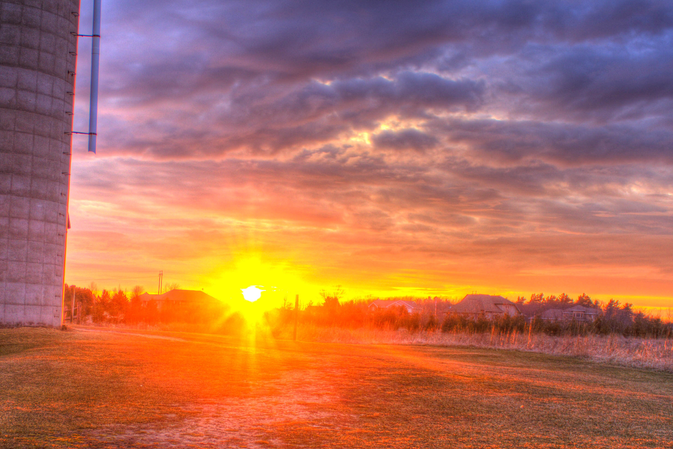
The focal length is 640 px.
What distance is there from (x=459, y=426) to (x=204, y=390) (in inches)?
178

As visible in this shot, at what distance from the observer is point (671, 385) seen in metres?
16.8

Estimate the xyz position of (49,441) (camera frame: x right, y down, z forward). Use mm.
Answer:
(-3185, 2401, 6574)

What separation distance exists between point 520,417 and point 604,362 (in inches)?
635

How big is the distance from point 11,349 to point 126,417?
958cm

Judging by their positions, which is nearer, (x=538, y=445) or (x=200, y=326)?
(x=538, y=445)

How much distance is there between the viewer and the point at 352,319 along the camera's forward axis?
45.9 m

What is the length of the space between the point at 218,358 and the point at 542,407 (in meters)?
7.69

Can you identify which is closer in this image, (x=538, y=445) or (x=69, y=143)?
(x=538, y=445)

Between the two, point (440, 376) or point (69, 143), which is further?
point (69, 143)

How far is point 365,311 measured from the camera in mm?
47333

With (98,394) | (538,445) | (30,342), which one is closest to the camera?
(538,445)

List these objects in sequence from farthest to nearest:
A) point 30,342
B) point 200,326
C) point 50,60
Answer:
point 200,326
point 50,60
point 30,342

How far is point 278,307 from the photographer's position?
51.0m

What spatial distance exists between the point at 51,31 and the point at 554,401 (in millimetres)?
21383

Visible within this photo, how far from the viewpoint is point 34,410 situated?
27.3 ft

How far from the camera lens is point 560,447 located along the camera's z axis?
762 cm

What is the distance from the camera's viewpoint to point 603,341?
30814mm

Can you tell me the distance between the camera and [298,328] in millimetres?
43365

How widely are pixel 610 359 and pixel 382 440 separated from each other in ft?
65.2

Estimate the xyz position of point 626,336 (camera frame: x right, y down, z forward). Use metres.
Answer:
(16.16, 6.50, 38.47)

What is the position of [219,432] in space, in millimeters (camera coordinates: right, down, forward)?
(-1441, 2561, 7560)

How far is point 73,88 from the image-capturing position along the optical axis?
24454mm
